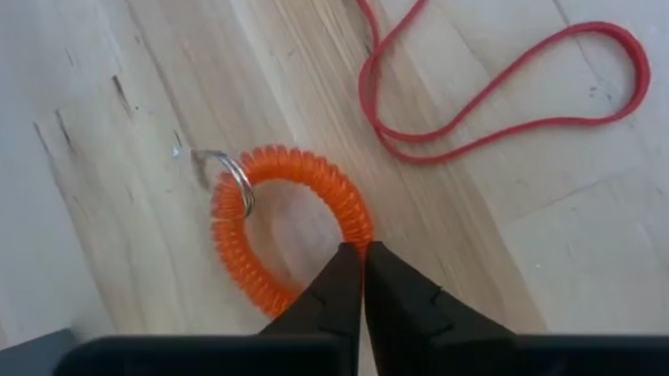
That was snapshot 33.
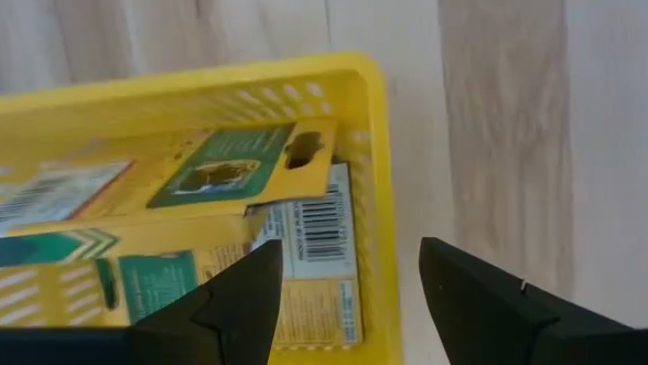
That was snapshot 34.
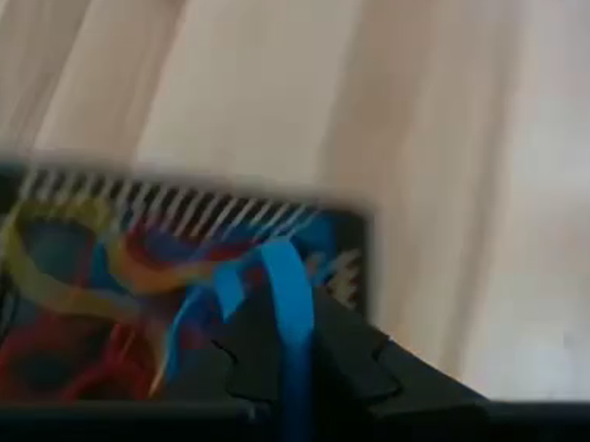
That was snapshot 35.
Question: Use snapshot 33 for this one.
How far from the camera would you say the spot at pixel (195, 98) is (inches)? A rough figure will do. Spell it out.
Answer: five inches

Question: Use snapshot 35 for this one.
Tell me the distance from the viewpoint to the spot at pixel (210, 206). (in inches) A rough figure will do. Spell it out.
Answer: eight inches

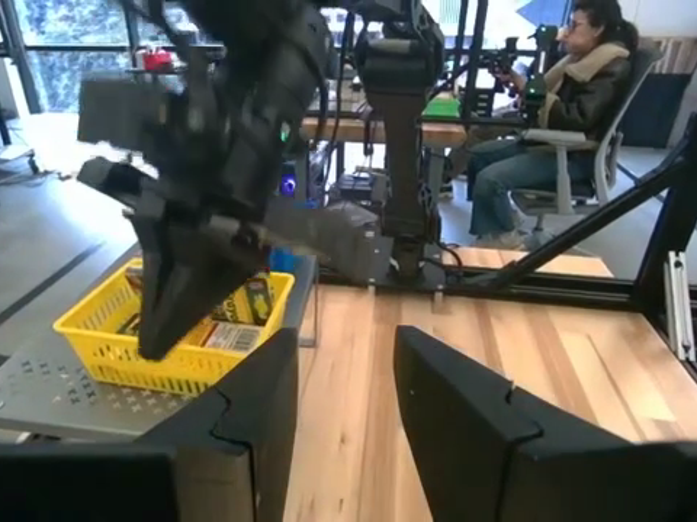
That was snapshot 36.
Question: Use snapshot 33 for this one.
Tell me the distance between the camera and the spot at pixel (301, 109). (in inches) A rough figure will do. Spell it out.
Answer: five inches

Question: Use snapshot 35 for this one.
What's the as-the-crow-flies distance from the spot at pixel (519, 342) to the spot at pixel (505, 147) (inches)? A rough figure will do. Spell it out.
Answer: four inches

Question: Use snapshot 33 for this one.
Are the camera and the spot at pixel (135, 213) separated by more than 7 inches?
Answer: no

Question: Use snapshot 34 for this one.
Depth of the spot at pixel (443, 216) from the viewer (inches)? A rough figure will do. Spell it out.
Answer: six inches

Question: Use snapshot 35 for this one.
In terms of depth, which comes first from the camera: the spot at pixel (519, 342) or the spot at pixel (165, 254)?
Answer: the spot at pixel (165, 254)

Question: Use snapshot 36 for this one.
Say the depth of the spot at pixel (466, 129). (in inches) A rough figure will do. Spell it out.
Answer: eighty inches

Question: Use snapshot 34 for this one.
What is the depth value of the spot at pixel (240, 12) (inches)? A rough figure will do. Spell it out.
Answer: six inches

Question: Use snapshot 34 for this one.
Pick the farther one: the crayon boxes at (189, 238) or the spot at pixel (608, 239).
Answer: the spot at pixel (608, 239)

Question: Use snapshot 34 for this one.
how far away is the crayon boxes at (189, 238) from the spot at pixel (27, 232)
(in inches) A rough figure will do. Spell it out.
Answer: two inches

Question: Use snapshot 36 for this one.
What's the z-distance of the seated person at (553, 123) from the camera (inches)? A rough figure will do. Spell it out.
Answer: seventy-nine inches

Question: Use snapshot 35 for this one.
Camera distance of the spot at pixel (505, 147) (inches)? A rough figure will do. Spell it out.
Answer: twelve inches

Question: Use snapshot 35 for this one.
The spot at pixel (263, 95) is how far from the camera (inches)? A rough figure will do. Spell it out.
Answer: ten inches

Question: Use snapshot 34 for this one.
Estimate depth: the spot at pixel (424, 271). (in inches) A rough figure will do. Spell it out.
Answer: four inches

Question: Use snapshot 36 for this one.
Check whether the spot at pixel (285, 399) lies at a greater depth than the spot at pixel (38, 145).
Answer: no

